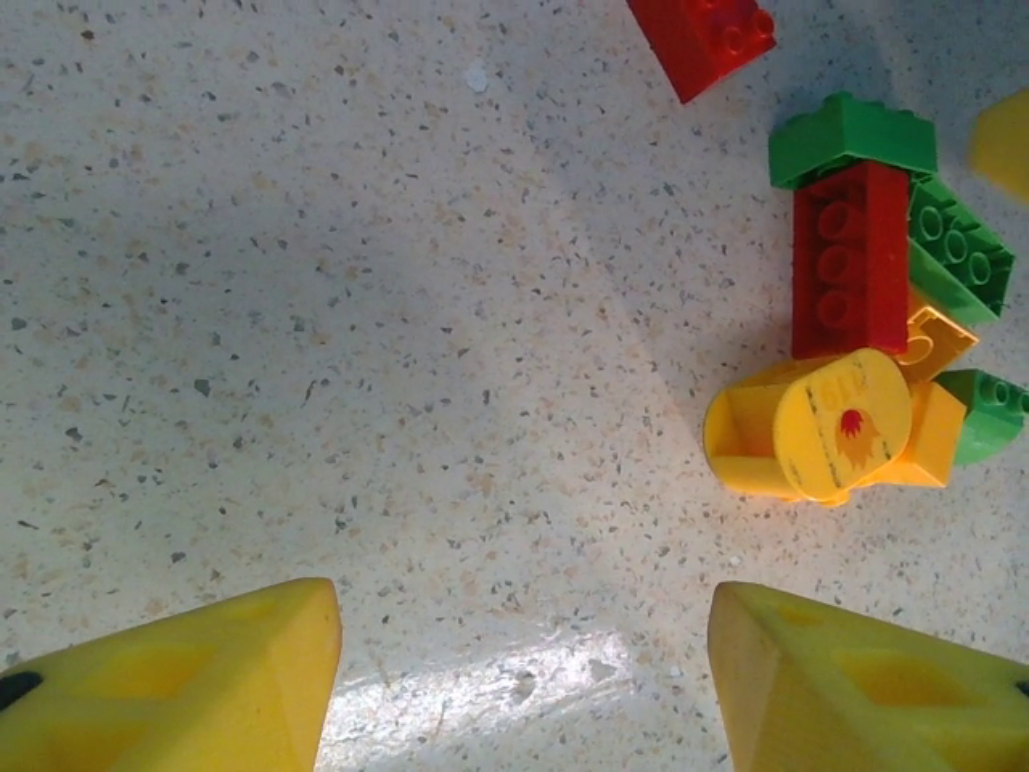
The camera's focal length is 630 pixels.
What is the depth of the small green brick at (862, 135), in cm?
21.3
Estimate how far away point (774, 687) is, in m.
0.07
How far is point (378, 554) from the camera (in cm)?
16.3
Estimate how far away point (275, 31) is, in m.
0.16
